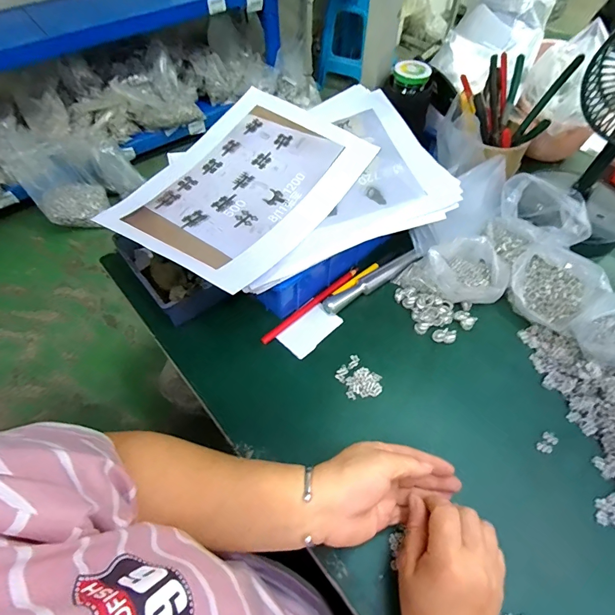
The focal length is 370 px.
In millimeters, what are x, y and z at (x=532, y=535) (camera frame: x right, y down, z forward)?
(208, 211, 344)

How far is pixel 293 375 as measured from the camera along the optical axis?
16.96 inches

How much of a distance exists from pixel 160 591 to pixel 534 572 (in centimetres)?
31.9

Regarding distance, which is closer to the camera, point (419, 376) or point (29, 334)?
point (419, 376)

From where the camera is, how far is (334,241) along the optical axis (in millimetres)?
423

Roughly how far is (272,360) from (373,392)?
12.2cm

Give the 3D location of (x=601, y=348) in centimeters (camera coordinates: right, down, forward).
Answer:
(32.1, 4.5, 40.5)

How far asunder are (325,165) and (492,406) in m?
0.348

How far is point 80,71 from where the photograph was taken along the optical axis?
1577 millimetres

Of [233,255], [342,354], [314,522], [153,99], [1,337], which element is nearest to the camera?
[314,522]

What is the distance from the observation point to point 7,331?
1.387m

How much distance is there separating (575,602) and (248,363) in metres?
0.372

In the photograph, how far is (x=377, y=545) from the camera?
1.097 ft

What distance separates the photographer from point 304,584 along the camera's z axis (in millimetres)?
382

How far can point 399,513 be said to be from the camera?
1.095 feet

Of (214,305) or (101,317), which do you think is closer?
(214,305)

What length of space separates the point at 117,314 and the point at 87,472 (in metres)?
1.309

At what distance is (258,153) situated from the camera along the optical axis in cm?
48.0

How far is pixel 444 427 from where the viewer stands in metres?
0.397

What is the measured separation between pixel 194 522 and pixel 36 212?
1980mm

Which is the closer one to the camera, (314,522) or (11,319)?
(314,522)

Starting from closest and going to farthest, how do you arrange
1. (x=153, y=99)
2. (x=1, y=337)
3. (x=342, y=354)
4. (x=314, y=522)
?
(x=314, y=522)
(x=342, y=354)
(x=1, y=337)
(x=153, y=99)

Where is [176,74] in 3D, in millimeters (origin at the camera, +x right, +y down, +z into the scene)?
(-595, -1058, 1687)
